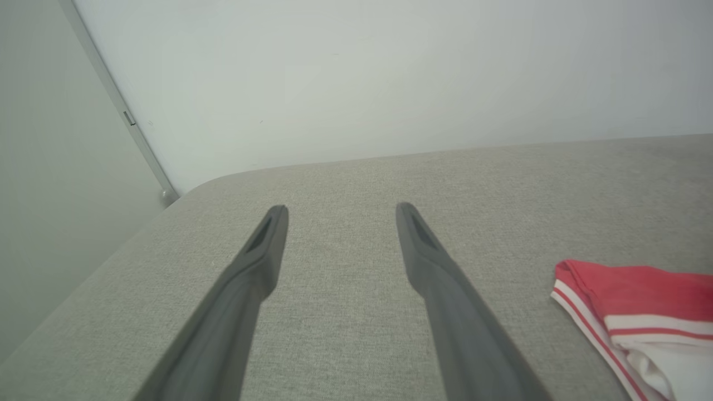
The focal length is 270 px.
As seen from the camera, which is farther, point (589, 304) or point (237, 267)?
point (589, 304)

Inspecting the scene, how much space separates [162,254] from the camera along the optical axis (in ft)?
1.07

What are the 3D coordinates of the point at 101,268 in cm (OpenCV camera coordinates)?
(-33.3, 10.2, 33.7)

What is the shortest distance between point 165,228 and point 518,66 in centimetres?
68.4

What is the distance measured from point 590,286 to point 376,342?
15.8 cm

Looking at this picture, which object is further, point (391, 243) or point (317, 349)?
point (391, 243)

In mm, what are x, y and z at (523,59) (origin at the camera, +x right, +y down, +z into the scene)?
(326, -258, 527)

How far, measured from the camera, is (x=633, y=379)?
0.15 m

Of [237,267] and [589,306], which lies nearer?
[237,267]

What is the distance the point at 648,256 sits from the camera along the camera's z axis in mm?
210

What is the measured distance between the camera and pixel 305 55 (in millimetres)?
572

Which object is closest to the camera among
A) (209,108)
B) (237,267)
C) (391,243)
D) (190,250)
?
(237,267)

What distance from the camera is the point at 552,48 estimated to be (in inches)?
20.09

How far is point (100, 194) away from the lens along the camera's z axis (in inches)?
24.25

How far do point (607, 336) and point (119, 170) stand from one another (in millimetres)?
919

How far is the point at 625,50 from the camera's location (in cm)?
49.6

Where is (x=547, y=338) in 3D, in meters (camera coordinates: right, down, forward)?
(0.126, 0.099, 0.176)

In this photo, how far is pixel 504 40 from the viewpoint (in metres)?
0.51

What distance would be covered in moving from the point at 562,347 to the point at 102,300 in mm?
420

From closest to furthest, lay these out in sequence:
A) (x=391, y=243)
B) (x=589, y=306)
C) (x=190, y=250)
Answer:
(x=589, y=306) → (x=391, y=243) → (x=190, y=250)

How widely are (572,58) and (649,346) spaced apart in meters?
0.56

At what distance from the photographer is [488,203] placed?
11.79 inches

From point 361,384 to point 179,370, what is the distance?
0.509 feet
